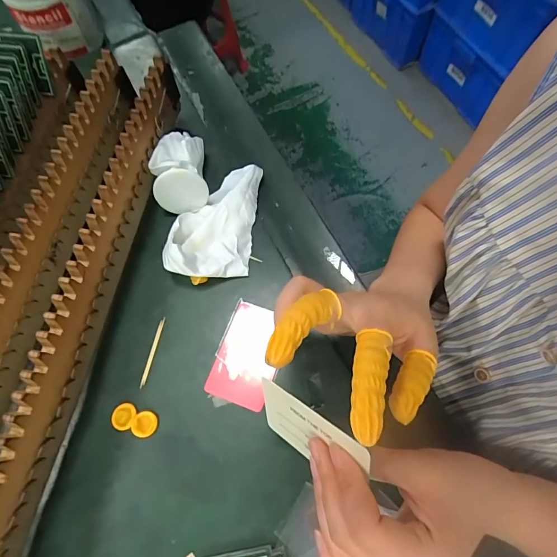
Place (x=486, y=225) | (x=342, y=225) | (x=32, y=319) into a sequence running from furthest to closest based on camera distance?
(x=342, y=225), (x=32, y=319), (x=486, y=225)

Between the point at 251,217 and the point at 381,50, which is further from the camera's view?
the point at 381,50

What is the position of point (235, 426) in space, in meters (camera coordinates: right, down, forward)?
(-0.037, 0.125, 0.307)

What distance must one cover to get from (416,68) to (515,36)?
15.45 inches

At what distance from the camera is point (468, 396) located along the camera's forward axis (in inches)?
13.40

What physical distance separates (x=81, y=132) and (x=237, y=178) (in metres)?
0.15

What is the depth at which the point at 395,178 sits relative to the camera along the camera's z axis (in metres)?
1.30

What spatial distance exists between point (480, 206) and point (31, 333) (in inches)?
14.73

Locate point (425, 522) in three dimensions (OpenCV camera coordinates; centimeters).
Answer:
(7.8, 12.9, 19.2)

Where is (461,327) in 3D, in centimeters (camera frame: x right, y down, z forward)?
(16.3, 4.4, 32.3)

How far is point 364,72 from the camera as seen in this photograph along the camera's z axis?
4.830 feet

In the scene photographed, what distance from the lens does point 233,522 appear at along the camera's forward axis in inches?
11.05

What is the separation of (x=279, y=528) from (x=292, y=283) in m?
0.19

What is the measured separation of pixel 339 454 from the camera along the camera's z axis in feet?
0.68

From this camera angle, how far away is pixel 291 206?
0.41 meters

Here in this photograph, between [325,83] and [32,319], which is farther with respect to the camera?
[325,83]

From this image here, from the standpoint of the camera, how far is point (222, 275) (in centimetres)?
34.8

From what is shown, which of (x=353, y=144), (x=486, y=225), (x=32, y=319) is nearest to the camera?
(x=486, y=225)

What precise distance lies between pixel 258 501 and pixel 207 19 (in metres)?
1.50

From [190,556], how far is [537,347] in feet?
0.99

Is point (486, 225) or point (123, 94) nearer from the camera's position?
point (486, 225)

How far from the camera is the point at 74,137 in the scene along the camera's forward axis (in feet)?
1.10

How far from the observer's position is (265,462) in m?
0.29
